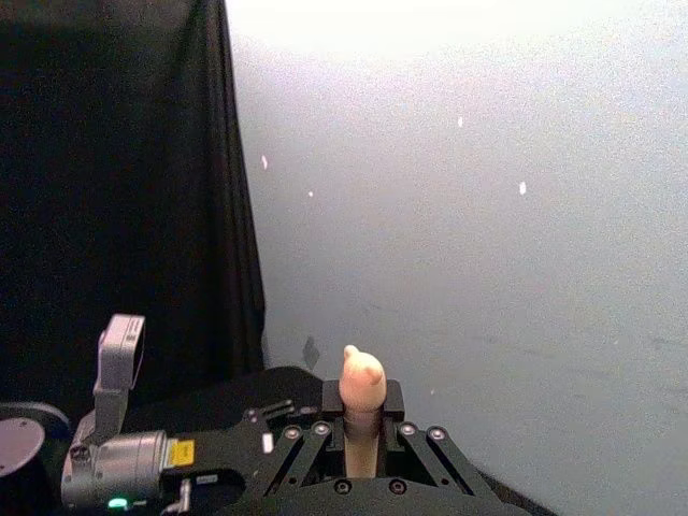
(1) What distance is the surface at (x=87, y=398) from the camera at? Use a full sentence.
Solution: From the viewpoint of this photo, the surface at (x=87, y=398) is 86.9 cm away.
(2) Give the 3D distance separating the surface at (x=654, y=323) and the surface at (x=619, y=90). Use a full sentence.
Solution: Taking depth into account, the surface at (x=654, y=323) and the surface at (x=619, y=90) are 20.8 cm apart.
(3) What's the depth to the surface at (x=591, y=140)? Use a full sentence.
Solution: Along the camera's viewing axis, the surface at (x=591, y=140) is 39.3 cm out.
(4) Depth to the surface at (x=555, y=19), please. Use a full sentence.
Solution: The surface at (x=555, y=19) lies at roughly 40.4 cm from the camera.
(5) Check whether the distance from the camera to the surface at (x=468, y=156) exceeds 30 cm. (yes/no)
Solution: Yes
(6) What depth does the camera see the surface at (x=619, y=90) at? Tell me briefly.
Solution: The camera depth at the surface at (x=619, y=90) is 36.9 cm.
